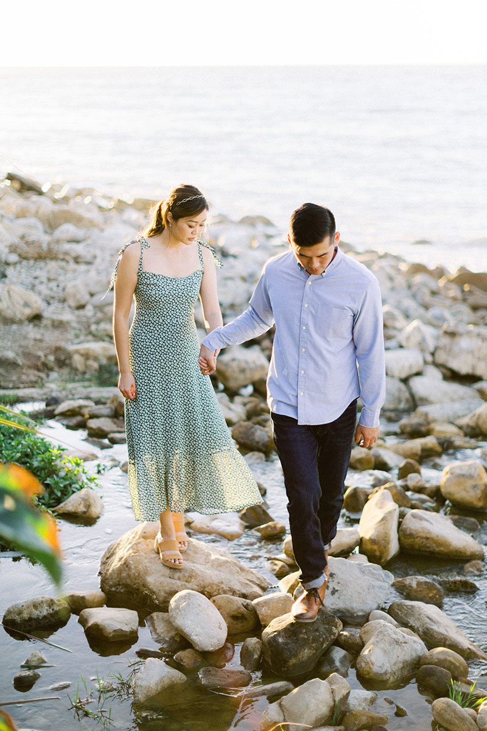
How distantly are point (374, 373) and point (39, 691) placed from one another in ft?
6.57

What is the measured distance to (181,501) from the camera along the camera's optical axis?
401cm

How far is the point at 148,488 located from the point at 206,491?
12.4 inches

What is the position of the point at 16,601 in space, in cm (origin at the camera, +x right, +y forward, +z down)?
(-118, 385, 122)

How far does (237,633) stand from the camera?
3.75 metres

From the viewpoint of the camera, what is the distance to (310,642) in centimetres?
342

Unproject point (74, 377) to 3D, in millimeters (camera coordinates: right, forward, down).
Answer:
(-1703, 7500, 120)

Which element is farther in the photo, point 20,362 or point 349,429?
point 20,362

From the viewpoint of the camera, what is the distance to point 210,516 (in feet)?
16.9

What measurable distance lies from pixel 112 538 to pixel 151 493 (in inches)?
38.2

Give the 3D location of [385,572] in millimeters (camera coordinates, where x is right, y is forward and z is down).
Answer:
(812, 4250, 1180)

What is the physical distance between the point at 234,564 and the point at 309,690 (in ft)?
3.83

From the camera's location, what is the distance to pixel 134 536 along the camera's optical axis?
4262 mm

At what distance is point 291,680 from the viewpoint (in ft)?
11.1

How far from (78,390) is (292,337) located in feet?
14.0

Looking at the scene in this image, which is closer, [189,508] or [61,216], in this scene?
[189,508]

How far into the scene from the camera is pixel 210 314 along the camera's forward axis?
396 centimetres

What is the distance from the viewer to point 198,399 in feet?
12.9

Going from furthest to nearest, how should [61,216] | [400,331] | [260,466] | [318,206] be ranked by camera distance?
[61,216] > [400,331] > [260,466] > [318,206]

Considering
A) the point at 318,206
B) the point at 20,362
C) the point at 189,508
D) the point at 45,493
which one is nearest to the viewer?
the point at 318,206

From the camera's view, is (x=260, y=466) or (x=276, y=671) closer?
(x=276, y=671)

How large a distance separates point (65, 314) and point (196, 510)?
5.51 metres

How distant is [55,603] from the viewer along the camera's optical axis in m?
3.74
